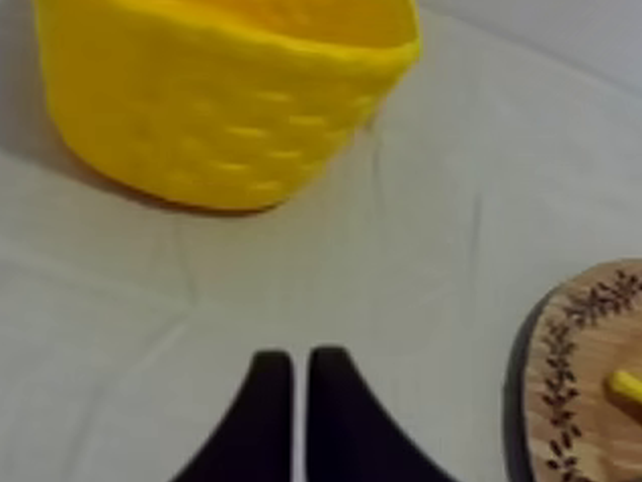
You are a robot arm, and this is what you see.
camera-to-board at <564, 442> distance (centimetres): 36
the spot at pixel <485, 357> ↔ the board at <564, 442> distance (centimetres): 6
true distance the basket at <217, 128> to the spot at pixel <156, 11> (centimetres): 7
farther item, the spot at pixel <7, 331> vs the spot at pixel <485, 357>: spot at pixel <485, 357>
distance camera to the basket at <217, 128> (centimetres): 35
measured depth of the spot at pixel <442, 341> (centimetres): 40
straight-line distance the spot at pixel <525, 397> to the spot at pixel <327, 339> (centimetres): 10
